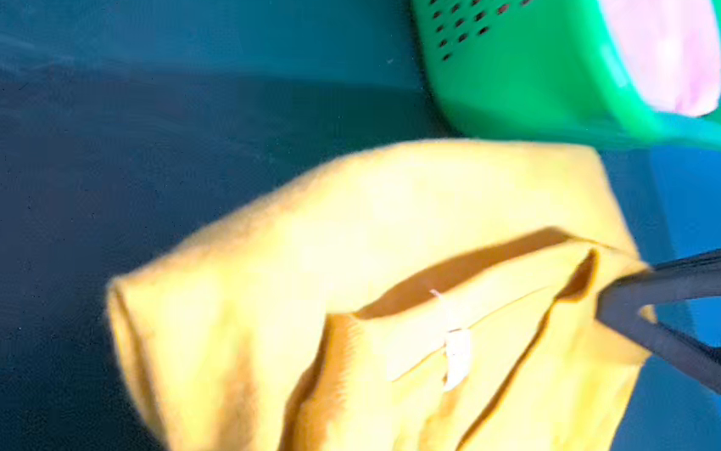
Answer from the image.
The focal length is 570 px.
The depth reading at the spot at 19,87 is 15.2 centimeters.
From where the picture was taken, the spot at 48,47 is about 16.2 centimeters away.
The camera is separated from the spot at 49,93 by 15.9 centimeters.
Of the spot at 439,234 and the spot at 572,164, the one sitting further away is the spot at 572,164.
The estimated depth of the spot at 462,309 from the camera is 18.0 centimeters.
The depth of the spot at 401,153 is 16.1 centimeters.
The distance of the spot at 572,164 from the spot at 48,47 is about 19.4 centimeters.
